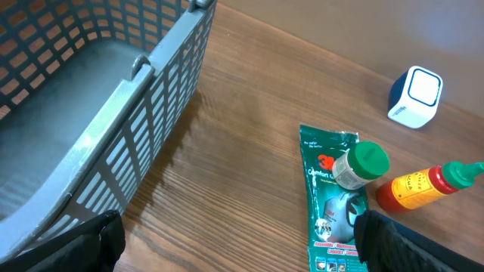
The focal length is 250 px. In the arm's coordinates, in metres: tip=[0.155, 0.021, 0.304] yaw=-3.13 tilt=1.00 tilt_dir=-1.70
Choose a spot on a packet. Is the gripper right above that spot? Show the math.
Packet: pixel (336, 204)
Going straight down, the gripper lands at: (195, 263)
Error right in the image: about 0.244 m
Error up in the image: about 0.100 m
Image right, in the arm's axes = (cos(yaw), sin(yaw)) = (cos(-3.13), sin(-3.13)) = (-1.000, -0.012)
Image up, in the arm's axes = (-sin(yaw), cos(yaw)) = (0.012, -1.000)
Move = error right * image right + error up * image up = 0.244 * (-1.000, -0.012) + 0.100 * (0.012, -1.000) = (-0.243, -0.103) m
Goal = tip + move = (0.155, 0.021) + (-0.243, -0.103) = (-0.088, -0.082) m
Distance to move = sqrt((-0.243)^2 + (-0.103)^2) = 0.264 m
Lined up (within 0.02 m)? 0.264 >= 0.02, so no
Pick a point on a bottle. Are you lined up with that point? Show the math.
Bottle: pixel (416, 189)
Going straight down, the gripper lands at: (195, 263)
Error right in the image: about 0.348 m
Error up in the image: about 0.111 m
Image right, in the arm's axes = (cos(yaw), sin(yaw)) = (cos(-3.13), sin(-3.13)) = (-1.000, -0.012)
Image up, in the arm's axes = (-sin(yaw), cos(yaw)) = (0.012, -1.000)
Move = error right * image right + error up * image up = 0.348 * (-1.000, -0.012) + 0.111 * (0.012, -1.000) = (-0.347, -0.115) m
Goal = tip + move = (0.155, 0.021) + (-0.347, -0.115) = (-0.192, -0.094) m
Distance to move = sqrt((-0.347)^2 + (-0.115)^2) = 0.366 m
Lined up (within 0.02 m)? 0.366 >= 0.02, so no
